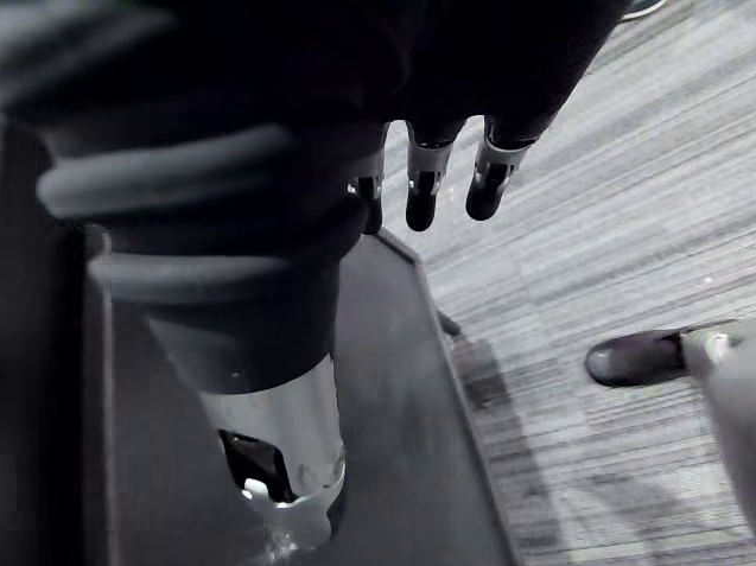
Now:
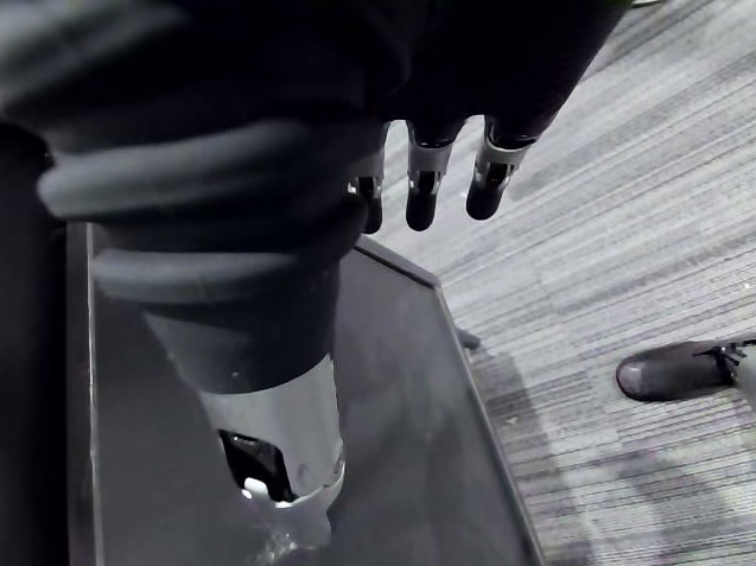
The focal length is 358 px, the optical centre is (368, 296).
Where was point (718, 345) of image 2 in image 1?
[678, 332]
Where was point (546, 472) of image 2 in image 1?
[518, 453]
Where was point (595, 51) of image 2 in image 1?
on the gripper
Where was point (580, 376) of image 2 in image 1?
[552, 362]
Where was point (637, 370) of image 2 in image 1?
[605, 356]
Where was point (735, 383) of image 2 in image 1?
[693, 368]
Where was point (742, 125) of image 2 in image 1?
[707, 133]
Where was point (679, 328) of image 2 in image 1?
[644, 318]
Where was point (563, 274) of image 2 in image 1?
[539, 267]
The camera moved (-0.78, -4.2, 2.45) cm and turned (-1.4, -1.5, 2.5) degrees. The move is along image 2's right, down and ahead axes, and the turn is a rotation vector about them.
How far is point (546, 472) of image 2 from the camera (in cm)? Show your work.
Same point in image 1: (518, 453)
Lens distortion: small
Without the rotation = (518, 453) rotated by (1.4, 1.5, -2.5) degrees = (534, 438)
Shift in y = 438 - 472 = -34 px
Pixels from centre = 438 - 296 = 142 px
Depth = (focal length · move down - pixels from centre · move ahead) / shift = (358 · (-4.2) - 142 · 2.45) / (-34) = (-1503.6 - 347.9) / (-34) = -1851.5 / (-34) = 54.5 cm
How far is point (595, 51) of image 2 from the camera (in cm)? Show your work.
Same point in image 1: it moves with the camera, so can't triangulate
Depth by eye ≈ 6.6 cm
